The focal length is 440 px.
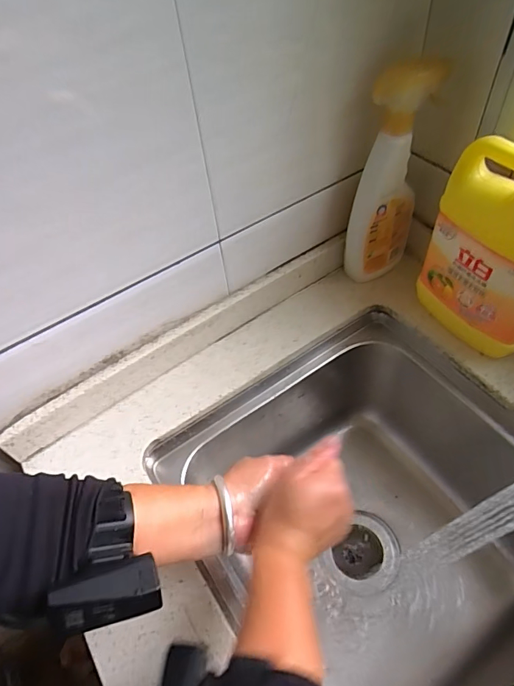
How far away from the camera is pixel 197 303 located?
0.552 metres

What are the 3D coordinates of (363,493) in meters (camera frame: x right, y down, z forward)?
(0.170, 0.241, 0.710)

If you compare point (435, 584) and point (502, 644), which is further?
point (435, 584)

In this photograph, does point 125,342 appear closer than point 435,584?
Yes

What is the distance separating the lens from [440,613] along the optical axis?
57.5 cm

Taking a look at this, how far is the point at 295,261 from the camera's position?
0.611 metres

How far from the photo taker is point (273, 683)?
10.07 inches

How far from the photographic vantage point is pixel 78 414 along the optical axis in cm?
51.7

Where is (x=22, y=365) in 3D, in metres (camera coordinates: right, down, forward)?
(-0.243, 0.024, 0.459)

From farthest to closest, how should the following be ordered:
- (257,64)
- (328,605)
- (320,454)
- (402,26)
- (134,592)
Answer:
(328,605) → (402,26) → (257,64) → (320,454) → (134,592)

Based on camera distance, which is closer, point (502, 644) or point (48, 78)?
point (48, 78)

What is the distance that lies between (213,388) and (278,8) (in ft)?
1.312

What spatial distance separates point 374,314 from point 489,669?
1.462ft

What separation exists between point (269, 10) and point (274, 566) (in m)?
0.479

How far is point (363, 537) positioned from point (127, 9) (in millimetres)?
680

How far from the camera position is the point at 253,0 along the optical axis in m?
0.392

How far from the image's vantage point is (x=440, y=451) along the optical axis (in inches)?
27.16

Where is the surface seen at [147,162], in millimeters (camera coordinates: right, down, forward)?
(-97, -160, 394)

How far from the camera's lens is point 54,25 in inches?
11.75

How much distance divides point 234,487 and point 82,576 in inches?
5.35

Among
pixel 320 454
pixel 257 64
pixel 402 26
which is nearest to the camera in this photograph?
pixel 320 454

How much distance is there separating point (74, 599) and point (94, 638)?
0.159 m

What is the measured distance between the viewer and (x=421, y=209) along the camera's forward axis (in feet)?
2.126
